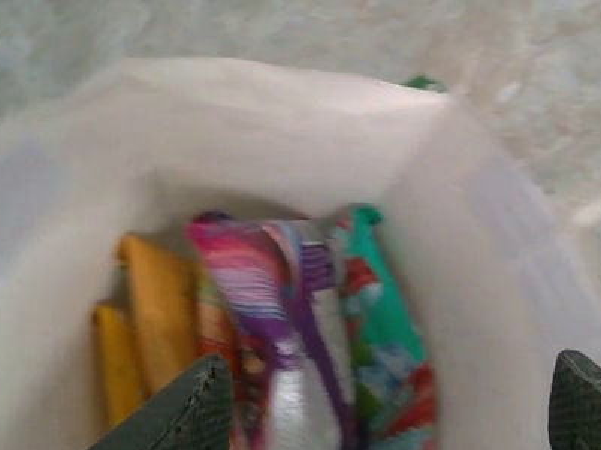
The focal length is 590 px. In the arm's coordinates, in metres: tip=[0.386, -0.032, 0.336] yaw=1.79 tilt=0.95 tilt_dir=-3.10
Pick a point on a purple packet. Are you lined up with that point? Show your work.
Purple packet: pixel (281, 387)
Where the gripper would land if it went straight down: (297, 432)
Error right in the picture: about -0.007 m
Error up in the picture: about 0.015 m
Picture right, in the arm's axes = (cos(yaw), sin(yaw)) = (cos(1.79), sin(1.79)) = (-0.217, 0.976)
Picture up, in the arm's axes = (-sin(yaw), cos(yaw)) = (-0.976, -0.217)
Move = error right * picture right + error up * picture up = -0.007 * (-0.217, 0.976) + 0.015 * (-0.976, -0.217) = (-0.013, -0.010) m
Target = tip + move = (0.386, -0.032) + (-0.013, -0.010) = (0.373, -0.042) m
Distance to move = sqrt((-0.013)^2 + (-0.010)^2) = 0.016 m
Lined up (within 0.02 m)? 0.016 < 0.02, so yes
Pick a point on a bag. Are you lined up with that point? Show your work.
Bag: pixel (498, 269)
Where the gripper would land if it went straight down: (297, 432)
Error right in the picture: about 0.076 m
Error up in the picture: about 0.060 m
Picture right, in the arm's axes = (cos(yaw), sin(yaw)) = (cos(1.79), sin(1.79)) = (-0.217, 0.976)
Picture up, in the arm's axes = (-sin(yaw), cos(yaw)) = (-0.976, -0.217)
Move = error right * picture right + error up * picture up = 0.076 * (-0.217, 0.976) + 0.060 * (-0.976, -0.217) = (-0.075, 0.061) m
Target = tip + move = (0.386, -0.032) + (-0.075, 0.061) = (0.311, 0.029) m
Distance to move = sqrt((-0.075)^2 + 0.061^2) = 0.097 m
Lined up (within 0.02 m)? 0.097 >= 0.02, so no
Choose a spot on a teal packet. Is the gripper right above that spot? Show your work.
Teal packet: pixel (384, 344)
Where the gripper would land if it went straight down: (297, 432)
Error right in the picture: about 0.050 m
Error up in the picture: about 0.046 m
Picture right, in the arm's axes = (cos(yaw), sin(yaw)) = (cos(1.79), sin(1.79)) = (-0.217, 0.976)
Picture up, in the arm's axes = (-sin(yaw), cos(yaw)) = (-0.976, -0.217)
Move = error right * picture right + error up * picture up = 0.050 * (-0.217, 0.976) + 0.046 * (-0.976, -0.217) = (-0.056, 0.039) m
Target = tip + move = (0.386, -0.032) + (-0.056, 0.039) = (0.330, 0.007) m
Distance to move = sqrt((-0.056)^2 + 0.039^2) = 0.068 m
Lined up (within 0.02 m)? 0.068 >= 0.02, so no
